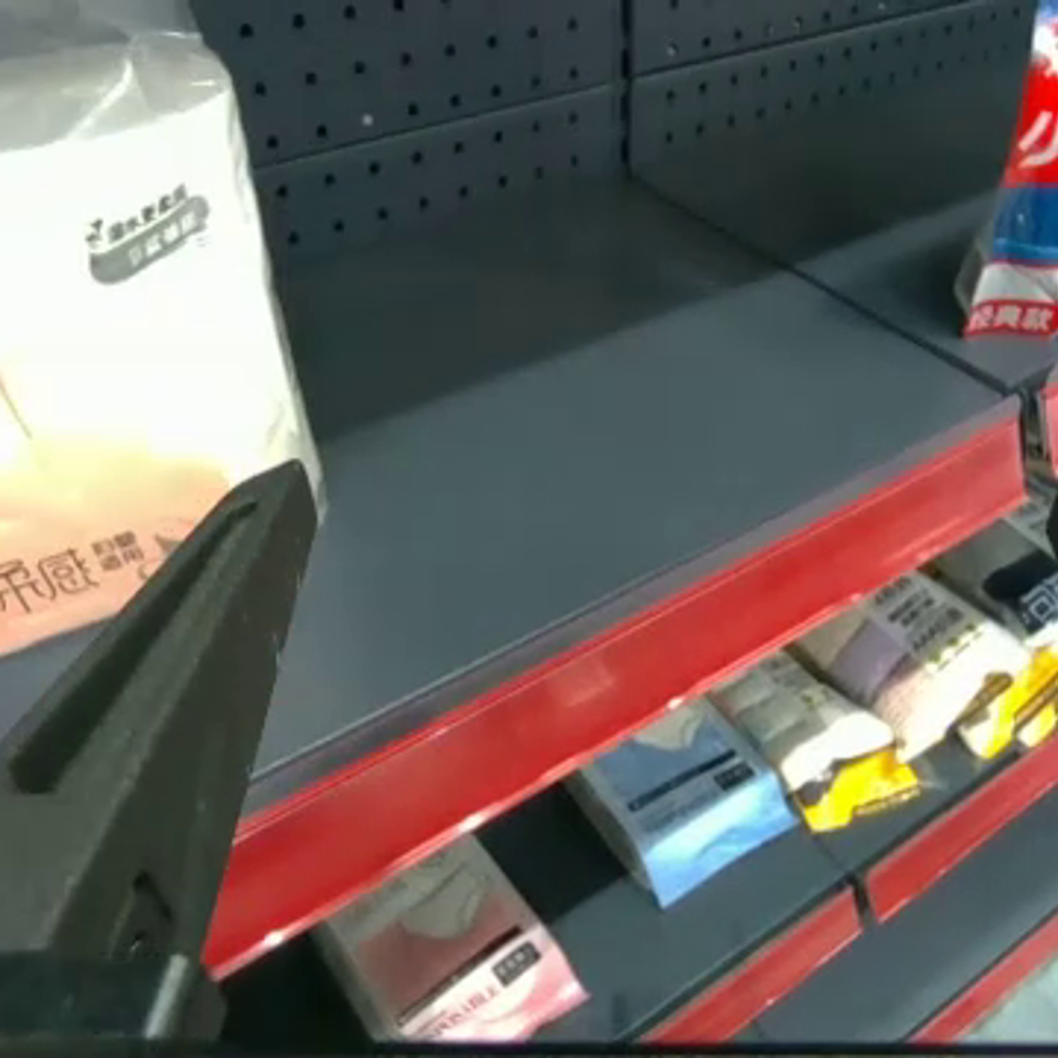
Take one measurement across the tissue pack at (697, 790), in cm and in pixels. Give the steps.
Actual size ≈ 12.6 cm
Edge pixels: (612, 844), (756, 753)
Size in the image = √((756 − 612)² + (844 − 753)²) = 170 px
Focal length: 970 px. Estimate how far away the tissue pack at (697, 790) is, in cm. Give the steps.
Depth = focal length × actual size ÷ size in the image = 970 × 12.6 ÷ 170 = 71.9 cm
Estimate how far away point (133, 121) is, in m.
0.248
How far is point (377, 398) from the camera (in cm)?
42.4
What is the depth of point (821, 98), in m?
0.666
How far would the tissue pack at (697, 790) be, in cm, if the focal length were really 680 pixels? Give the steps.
Depth = focal length × actual size ÷ size in the image = 680 × 12.6 ÷ 170 = 50.4 cm
